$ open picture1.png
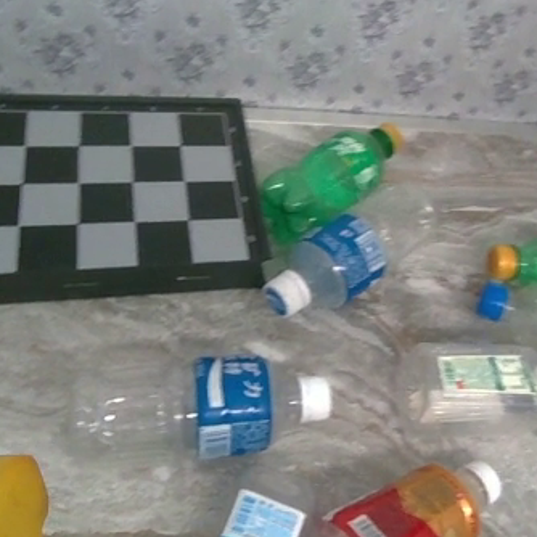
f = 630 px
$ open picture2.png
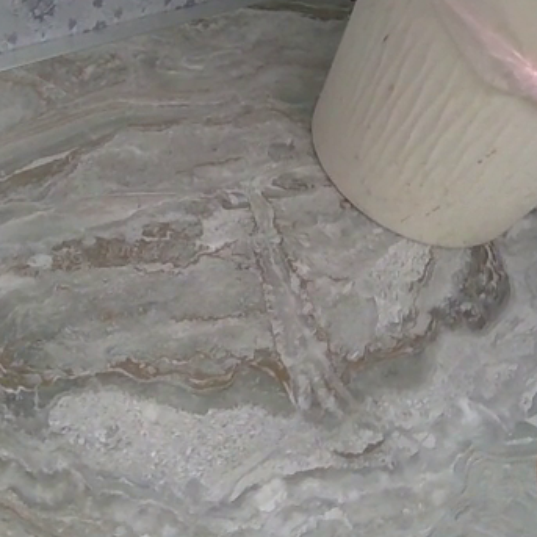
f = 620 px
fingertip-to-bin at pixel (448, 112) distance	38.5 centimeters
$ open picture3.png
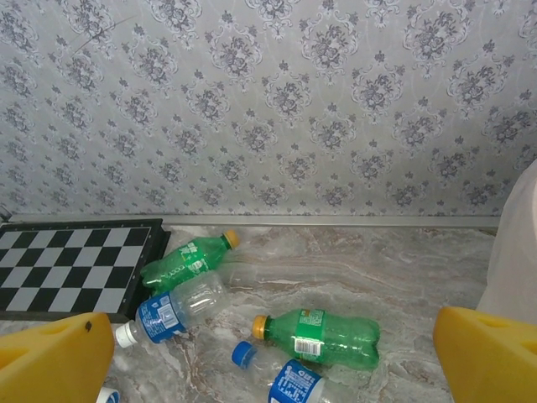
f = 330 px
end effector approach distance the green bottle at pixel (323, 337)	21.6 centimeters
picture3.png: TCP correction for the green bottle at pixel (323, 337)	right 6.4 centimeters, down 24.3 centimeters
